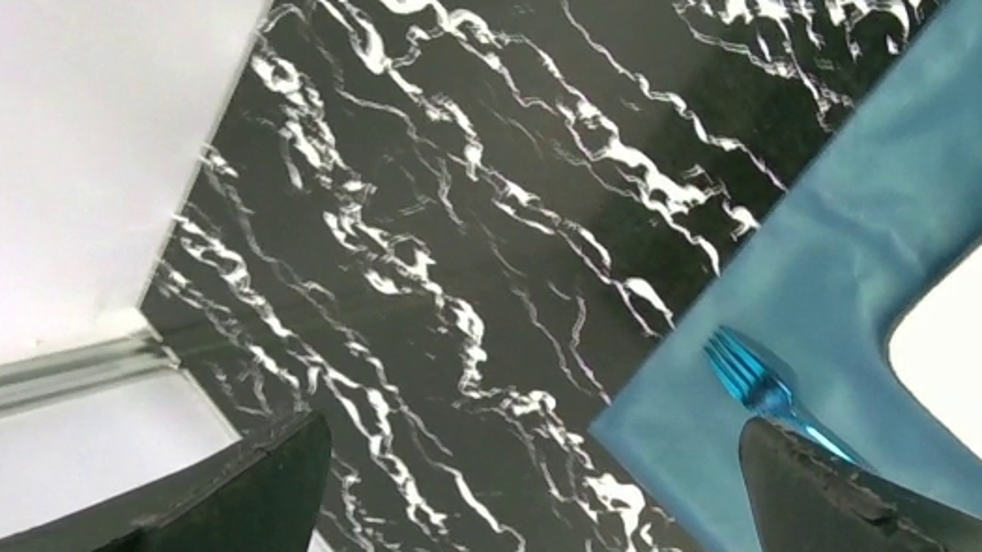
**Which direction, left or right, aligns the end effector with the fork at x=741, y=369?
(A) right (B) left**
A

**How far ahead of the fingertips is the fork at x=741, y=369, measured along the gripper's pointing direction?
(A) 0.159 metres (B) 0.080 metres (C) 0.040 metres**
A

